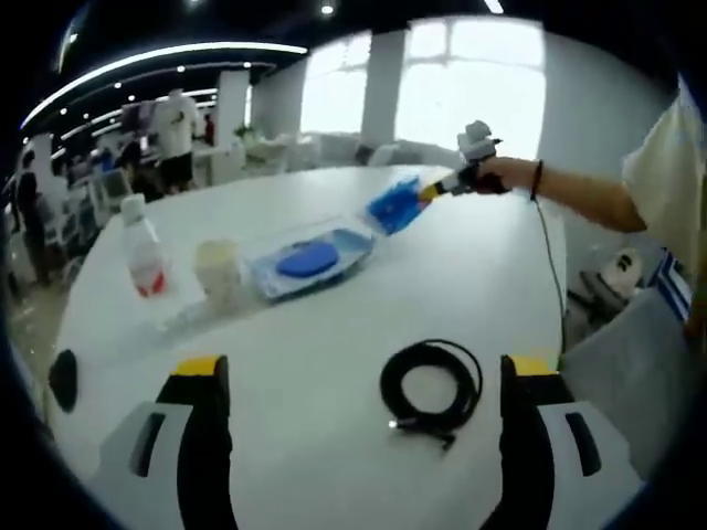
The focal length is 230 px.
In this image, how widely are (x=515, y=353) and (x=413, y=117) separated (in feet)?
9.324

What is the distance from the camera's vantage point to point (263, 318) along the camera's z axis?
27.5 cm

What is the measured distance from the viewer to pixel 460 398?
0.193m

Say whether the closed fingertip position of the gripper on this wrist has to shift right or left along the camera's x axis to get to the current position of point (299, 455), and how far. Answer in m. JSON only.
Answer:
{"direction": "left", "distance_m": 0.050}

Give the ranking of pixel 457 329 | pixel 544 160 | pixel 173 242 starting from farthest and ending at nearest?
pixel 544 160 > pixel 173 242 > pixel 457 329

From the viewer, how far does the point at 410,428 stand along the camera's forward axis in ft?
0.550

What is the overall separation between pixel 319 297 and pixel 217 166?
2.905m

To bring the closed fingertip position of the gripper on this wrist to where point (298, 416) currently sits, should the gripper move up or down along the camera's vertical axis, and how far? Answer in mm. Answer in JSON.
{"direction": "down", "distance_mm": 94}

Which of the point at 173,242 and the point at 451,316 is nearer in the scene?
the point at 451,316

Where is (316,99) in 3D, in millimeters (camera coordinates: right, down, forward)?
(-831, -2855, 3462)

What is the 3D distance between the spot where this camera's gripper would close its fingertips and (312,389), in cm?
12.0

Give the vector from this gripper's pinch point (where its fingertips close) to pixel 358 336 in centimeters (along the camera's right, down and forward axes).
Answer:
(-0.3, 4.2, 14.8)

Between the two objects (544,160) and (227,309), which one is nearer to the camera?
(227,309)

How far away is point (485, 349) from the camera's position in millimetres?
262

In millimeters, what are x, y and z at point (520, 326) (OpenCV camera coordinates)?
(249, 106, 299)

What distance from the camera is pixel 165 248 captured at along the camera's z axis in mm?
376

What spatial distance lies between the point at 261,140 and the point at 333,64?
189.2 centimetres

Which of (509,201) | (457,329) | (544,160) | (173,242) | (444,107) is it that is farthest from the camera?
(444,107)

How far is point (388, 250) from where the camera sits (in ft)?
1.537

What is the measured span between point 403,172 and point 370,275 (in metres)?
1.124

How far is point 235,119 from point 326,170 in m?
4.898

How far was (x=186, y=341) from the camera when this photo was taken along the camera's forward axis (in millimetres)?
214

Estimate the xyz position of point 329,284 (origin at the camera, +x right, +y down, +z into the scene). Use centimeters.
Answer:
(-5.0, 3.8, 35.3)

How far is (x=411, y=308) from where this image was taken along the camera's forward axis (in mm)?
325

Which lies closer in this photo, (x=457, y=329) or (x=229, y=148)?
(x=457, y=329)

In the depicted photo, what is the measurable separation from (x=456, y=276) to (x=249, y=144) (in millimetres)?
3191

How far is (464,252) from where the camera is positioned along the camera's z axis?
1.637 ft
